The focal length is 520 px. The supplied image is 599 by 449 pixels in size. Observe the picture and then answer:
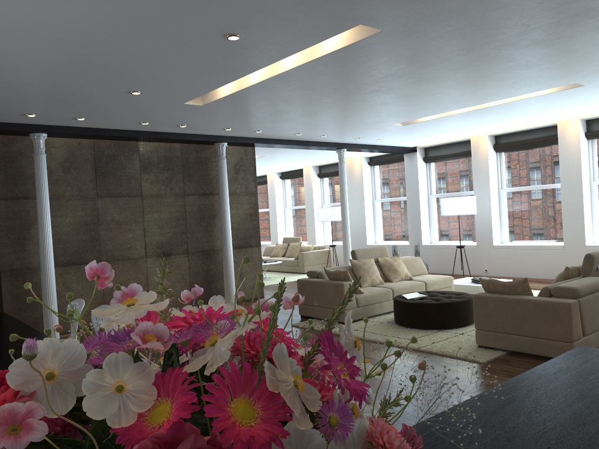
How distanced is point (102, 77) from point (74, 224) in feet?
11.1

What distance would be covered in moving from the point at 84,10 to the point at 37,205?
4.49 meters

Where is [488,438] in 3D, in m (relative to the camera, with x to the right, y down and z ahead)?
(0.47, 0.53, 1.30)

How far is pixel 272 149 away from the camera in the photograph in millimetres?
11182

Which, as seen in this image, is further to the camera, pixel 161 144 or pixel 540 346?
pixel 161 144

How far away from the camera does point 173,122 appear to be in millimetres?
7520

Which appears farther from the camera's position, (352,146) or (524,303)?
(352,146)

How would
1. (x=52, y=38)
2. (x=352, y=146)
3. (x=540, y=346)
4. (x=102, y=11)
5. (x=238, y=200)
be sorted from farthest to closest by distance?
(x=352, y=146)
(x=238, y=200)
(x=540, y=346)
(x=52, y=38)
(x=102, y=11)

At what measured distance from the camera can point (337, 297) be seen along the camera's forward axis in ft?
23.3

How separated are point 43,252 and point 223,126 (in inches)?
125

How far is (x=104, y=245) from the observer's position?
8.03 m

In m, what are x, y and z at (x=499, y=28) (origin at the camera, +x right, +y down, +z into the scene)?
(1.68, -1.65, 4.35)

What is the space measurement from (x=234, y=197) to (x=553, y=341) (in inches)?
241

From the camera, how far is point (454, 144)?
39.0 ft

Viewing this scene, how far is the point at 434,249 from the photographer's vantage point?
39.7 feet

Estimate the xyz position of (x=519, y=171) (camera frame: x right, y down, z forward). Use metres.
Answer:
(4.58, -1.10, 10.82)

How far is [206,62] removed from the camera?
4.79m

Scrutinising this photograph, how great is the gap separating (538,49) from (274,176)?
12.1 meters

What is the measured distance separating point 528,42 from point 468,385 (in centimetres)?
315

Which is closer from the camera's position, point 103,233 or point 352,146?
point 103,233

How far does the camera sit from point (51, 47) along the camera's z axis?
415cm

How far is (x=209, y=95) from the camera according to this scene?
21.0ft

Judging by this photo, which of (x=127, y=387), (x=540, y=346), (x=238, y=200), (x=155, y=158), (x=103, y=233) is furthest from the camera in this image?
(x=238, y=200)
